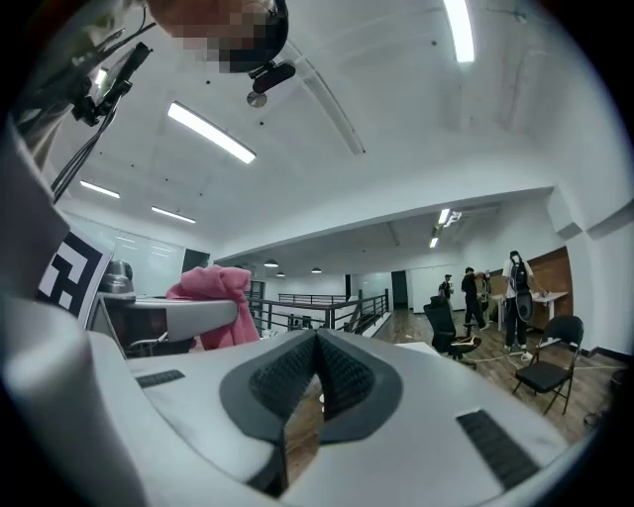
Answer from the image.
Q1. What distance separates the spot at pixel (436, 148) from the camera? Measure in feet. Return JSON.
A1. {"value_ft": 4.8}

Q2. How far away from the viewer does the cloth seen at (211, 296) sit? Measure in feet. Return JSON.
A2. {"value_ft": 0.5}

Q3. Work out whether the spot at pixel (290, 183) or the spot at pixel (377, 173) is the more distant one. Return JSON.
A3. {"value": "spot at pixel (290, 183)"}

